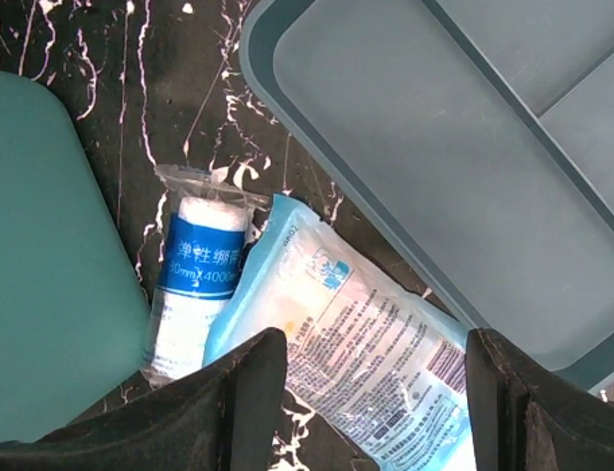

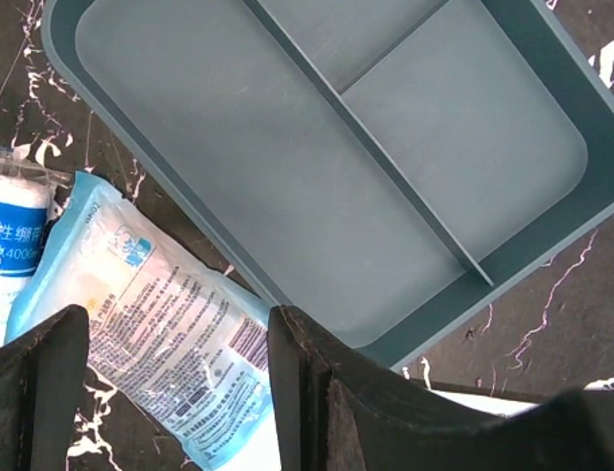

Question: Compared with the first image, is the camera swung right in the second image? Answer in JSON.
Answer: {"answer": "yes"}

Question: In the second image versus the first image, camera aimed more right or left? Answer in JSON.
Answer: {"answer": "right"}

